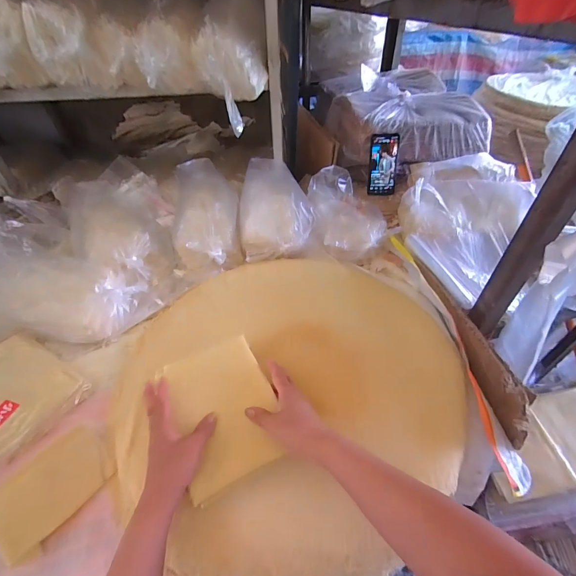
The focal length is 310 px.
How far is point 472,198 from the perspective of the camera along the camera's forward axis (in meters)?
0.760

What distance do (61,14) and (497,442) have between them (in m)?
1.051

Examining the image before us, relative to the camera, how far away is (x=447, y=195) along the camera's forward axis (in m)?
0.781

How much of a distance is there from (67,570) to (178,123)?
1.835m

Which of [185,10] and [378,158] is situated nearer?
[185,10]

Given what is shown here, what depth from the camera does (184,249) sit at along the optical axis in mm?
690

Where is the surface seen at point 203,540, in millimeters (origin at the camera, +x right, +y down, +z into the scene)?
(-100, 301, 358)

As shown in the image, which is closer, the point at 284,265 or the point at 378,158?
the point at 284,265

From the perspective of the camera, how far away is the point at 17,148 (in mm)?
1011

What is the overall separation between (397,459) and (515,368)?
0.861 feet

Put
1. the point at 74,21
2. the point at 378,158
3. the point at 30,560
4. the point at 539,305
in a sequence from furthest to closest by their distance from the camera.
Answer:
the point at 378,158
the point at 74,21
the point at 539,305
the point at 30,560

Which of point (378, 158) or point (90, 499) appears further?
point (378, 158)

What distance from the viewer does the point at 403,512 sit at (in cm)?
28.9

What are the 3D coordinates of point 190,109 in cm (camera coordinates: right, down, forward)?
(-36.8, -67.2, 119.7)

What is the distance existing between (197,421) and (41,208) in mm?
695

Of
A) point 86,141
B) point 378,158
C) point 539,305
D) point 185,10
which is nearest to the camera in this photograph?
point 539,305

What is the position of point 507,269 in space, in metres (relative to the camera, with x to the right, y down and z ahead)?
(0.351, -0.029, 0.491)

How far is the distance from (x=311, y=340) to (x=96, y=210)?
53.3 cm

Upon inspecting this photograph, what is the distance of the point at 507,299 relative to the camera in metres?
0.519

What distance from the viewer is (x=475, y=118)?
2.985 feet

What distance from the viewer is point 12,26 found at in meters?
0.611

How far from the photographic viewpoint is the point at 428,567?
0.865 feet

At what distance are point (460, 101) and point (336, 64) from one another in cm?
74.5
